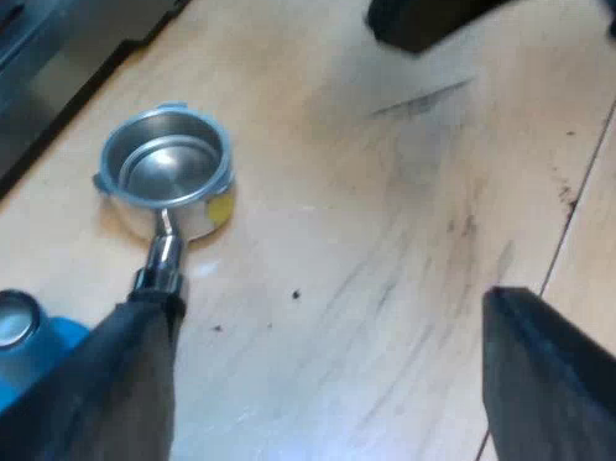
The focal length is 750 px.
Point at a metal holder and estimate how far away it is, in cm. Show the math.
Location: (166, 168)
Endpoints: (100, 166), (217, 228)
Size in the image = √((217 − 100)² + (228 − 166)²) = 132 px
True size ≈ 6.1 cm
Distance from the camera = focal length × true size / size in the image = 750 × 6.1 / 132 = 34.7 cm
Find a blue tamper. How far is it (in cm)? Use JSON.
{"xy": [11, 344], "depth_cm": 25.8}
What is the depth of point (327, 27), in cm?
44.5
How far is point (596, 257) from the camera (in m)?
0.369
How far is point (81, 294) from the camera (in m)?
0.343
